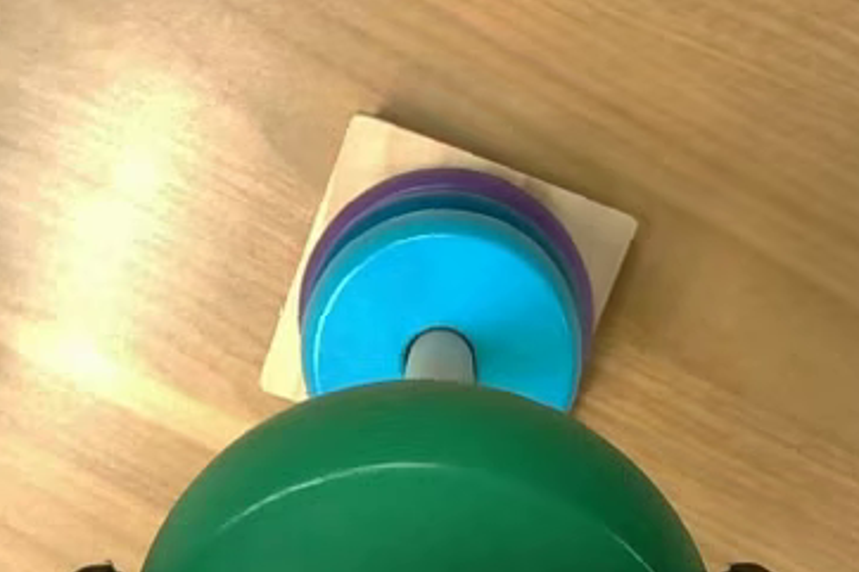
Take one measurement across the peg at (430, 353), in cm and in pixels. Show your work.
True size ≈ 1.4 cm
Edges: (407, 352), (474, 357)
Apparent size = √((474 - 407)² + (357 - 352)²) = 67 px
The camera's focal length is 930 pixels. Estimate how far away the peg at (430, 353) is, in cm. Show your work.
Distance from the camera = focal length × true size / apparent size = 930 × 1.4 / 67 = 19.4 cm
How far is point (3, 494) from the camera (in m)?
0.299
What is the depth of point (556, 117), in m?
0.268
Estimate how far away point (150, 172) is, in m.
0.278
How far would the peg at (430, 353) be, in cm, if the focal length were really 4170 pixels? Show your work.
Distance from the camera = focal length × true size / apparent size = 4170 × 1.4 / 67 = 87.1 cm
